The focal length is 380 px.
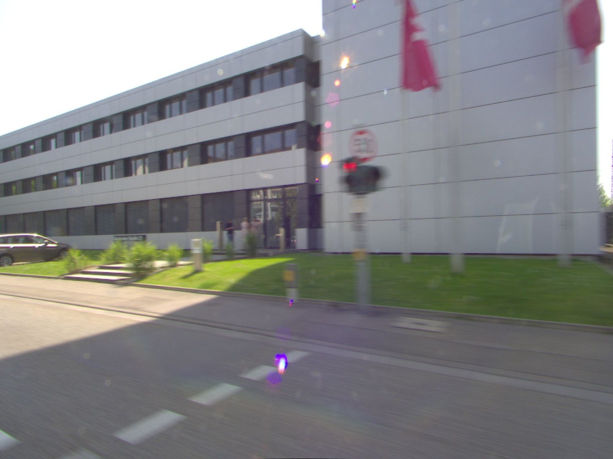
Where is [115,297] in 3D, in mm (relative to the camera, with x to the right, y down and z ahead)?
(-4801, 1655, 9359)

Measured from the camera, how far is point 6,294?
10705 millimetres

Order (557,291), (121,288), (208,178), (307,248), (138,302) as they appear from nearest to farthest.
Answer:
(557,291) < (138,302) < (121,288) < (307,248) < (208,178)

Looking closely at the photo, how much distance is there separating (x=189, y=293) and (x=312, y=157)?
12263mm

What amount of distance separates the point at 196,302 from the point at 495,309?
6.06 metres

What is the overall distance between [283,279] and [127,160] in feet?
76.0

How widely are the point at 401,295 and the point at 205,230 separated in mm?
18058

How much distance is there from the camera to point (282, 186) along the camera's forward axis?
20136 mm

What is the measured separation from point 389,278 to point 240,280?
12.6 feet

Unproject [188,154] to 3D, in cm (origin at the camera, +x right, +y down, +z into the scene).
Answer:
(-756, -460, 2407)

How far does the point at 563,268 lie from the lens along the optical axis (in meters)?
8.99

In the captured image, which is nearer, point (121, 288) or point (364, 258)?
point (121, 288)

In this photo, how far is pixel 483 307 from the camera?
650cm

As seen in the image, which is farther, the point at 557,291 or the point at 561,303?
the point at 557,291

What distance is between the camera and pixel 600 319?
552 centimetres

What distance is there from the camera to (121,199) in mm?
27537

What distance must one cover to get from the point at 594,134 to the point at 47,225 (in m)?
39.2

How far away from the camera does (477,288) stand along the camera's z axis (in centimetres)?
735

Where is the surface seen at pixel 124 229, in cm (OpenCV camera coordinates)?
(-1343, -2, 2757)

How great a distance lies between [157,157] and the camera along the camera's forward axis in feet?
84.1

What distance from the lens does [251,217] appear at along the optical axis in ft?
72.7

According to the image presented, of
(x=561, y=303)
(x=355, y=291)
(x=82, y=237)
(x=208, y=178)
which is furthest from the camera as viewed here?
(x=82, y=237)
